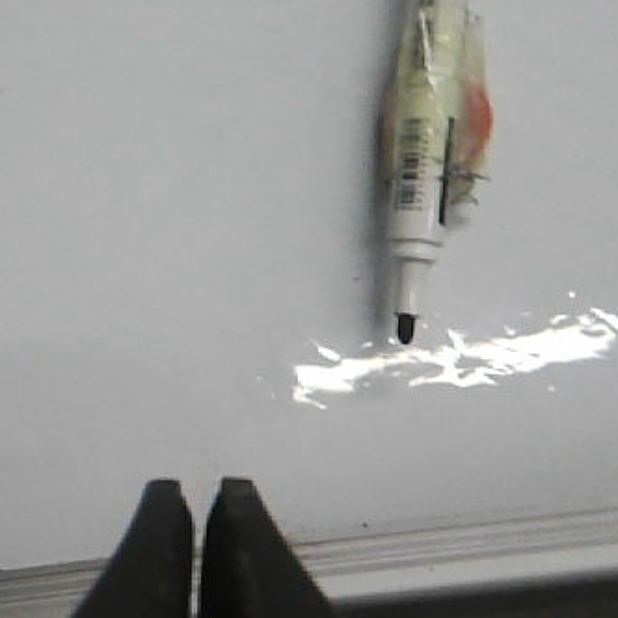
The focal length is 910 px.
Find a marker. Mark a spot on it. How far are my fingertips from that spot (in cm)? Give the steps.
Where the fingertips would meet: at (195, 545), depth ≈ 11.6 cm
Marker: at (440, 112), depth ≈ 23.6 cm
Forward = object depth - fingertip depth = 23.6 - 11.6 = 12.0 cm
Right of the fingertips ≈ 6.2 cm
Down from the fingertips ≈ -7.7 cm
Distance = √(forward² + right² + down²) = √(12.0² + 6.2² + (-7.7)²) = 15.5 cm
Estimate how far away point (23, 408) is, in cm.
25.3
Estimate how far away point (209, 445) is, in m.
0.252
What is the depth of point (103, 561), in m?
0.249
